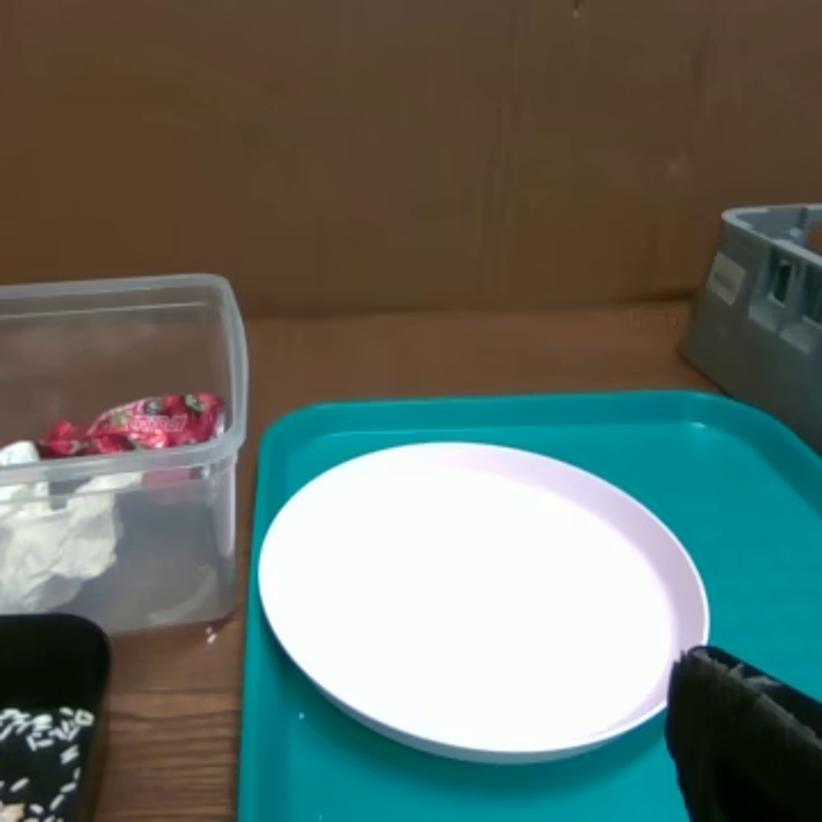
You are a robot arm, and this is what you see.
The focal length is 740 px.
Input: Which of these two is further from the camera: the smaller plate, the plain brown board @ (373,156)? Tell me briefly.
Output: The plain brown board is more distant.
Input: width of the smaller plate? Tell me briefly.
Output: Looks like 18.2 centimetres.
